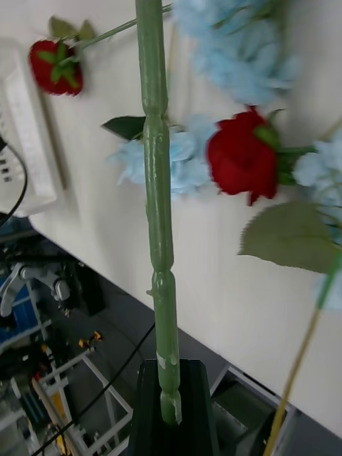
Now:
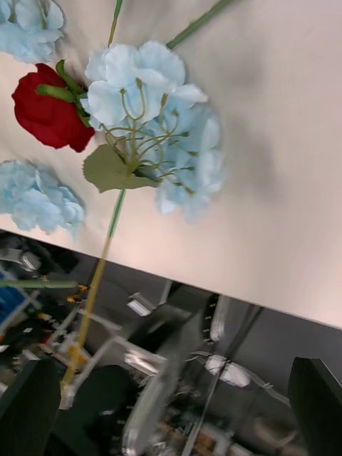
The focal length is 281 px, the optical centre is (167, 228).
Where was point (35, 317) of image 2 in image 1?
[38, 347]
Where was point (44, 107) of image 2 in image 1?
[247, 148]
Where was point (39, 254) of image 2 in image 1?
[72, 287]
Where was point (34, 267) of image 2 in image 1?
[62, 297]
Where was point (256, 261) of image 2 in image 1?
out of view
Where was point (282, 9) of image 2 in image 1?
out of view
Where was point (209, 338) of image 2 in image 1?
out of view
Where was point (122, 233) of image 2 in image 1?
[220, 306]
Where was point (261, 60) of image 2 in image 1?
out of view
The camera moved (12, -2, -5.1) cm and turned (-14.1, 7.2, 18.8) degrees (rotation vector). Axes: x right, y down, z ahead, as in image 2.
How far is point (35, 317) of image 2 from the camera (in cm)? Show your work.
Same point in image 1: (38, 347)
Lens distortion: small
Without the rotation = (38, 347) rotated by (14.1, -7.2, -18.8) degrees = (41, 316)
Shift in x = 41 - 35 = 6 px, too small to triangulate
Depth by eye ≈ 452.1 cm
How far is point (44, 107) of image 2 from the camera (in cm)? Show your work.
Same point in image 1: (247, 148)
Lens distortion: small
Without the rotation = (247, 148) rotated by (14.1, -7.2, -18.8) degrees = (173, 51)
Shift in x = 173 - 44 = 129 px
Pixels from centre = 173 - 167 = 6 px
Depth = (focal length × move right - pixels from centre × move ahead) / shift = (281 × 12 - 6 × (-5.1)) / 129 = (3372 - (-30.6)) / 129 = 3402.6 / 129 = 26.4 cm
